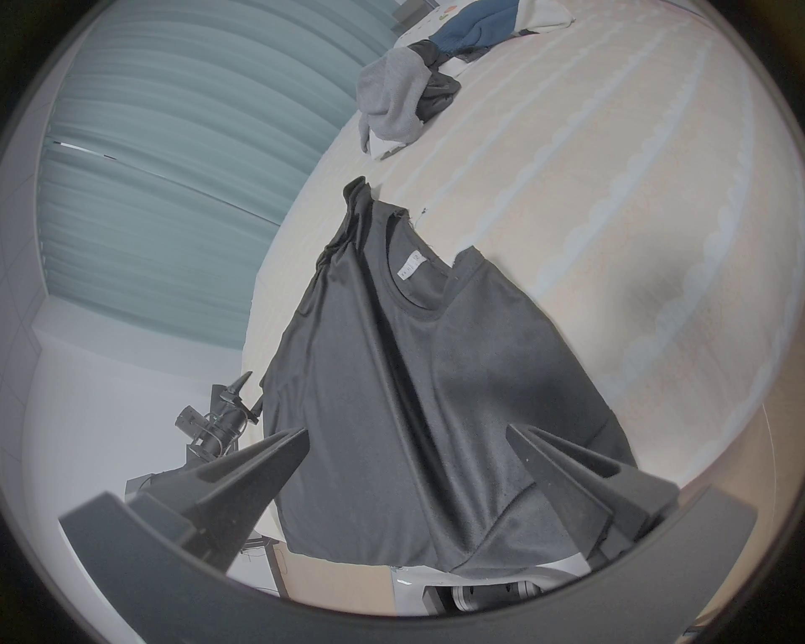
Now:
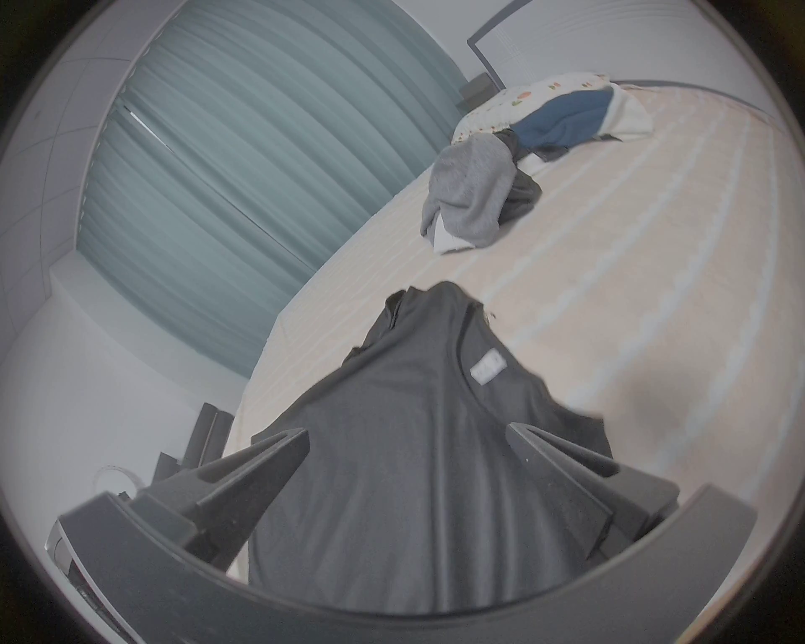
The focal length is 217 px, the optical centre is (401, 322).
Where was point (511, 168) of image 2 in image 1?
[423, 70]
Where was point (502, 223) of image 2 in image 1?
[427, 119]
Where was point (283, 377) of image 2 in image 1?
[271, 319]
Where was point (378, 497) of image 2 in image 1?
[349, 359]
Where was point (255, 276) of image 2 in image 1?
[225, 247]
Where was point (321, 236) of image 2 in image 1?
[278, 188]
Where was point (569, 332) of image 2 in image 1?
[474, 178]
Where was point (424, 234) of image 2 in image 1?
[365, 150]
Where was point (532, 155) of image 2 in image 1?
[454, 58]
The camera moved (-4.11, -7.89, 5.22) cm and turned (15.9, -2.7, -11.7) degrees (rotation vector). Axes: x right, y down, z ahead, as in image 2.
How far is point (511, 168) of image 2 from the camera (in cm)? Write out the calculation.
In image 1: (423, 70)
Lens distortion: too large to triangulate
Depth by eye ≈ 25.2 cm
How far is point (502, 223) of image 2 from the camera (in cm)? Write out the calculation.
In image 1: (427, 119)
Lens distortion: too large to triangulate
Depth by eye ≈ 29.8 cm
